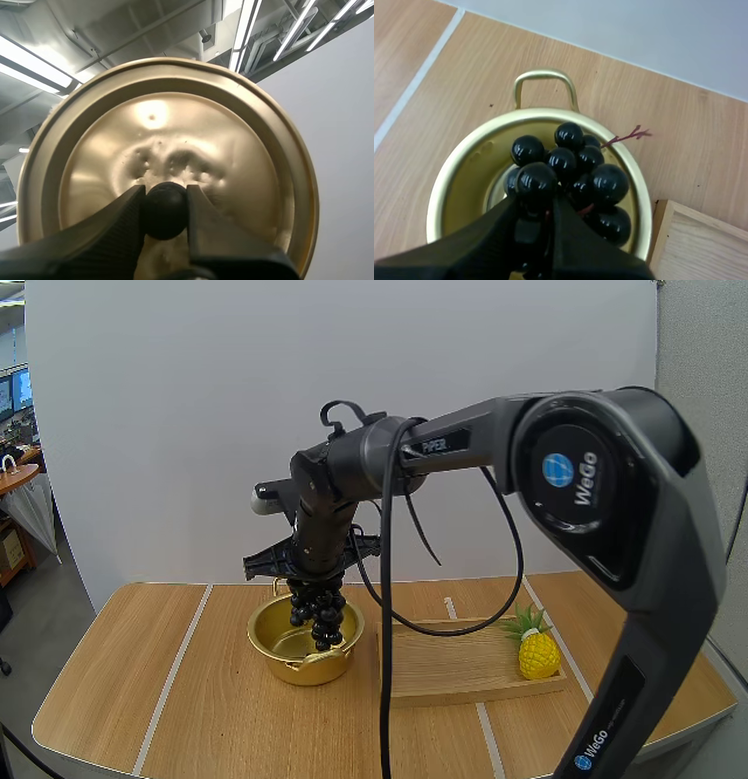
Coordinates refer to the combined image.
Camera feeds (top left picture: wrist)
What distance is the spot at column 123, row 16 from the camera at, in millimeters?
1886 mm

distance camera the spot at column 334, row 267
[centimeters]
46.3 cm

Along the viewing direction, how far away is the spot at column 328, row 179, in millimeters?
508 mm

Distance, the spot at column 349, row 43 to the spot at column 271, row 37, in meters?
3.329 m

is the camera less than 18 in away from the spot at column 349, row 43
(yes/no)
no

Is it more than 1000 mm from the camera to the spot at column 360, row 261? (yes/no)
no

